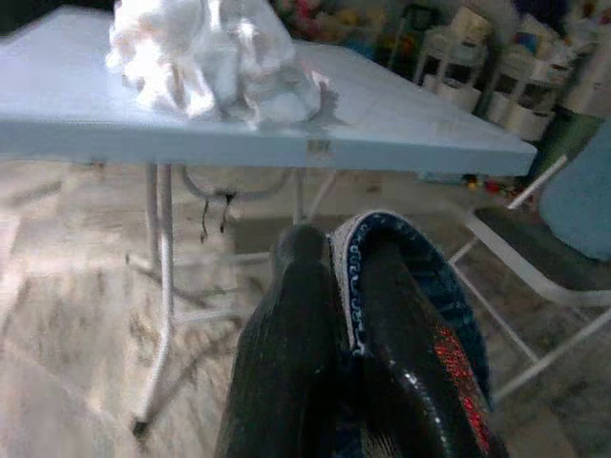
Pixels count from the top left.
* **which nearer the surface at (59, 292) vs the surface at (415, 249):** the surface at (415, 249)
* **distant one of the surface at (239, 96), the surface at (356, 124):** the surface at (356, 124)
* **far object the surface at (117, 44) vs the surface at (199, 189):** the surface at (199, 189)
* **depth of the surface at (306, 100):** 48.7cm
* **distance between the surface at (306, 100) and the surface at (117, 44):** 23.9cm
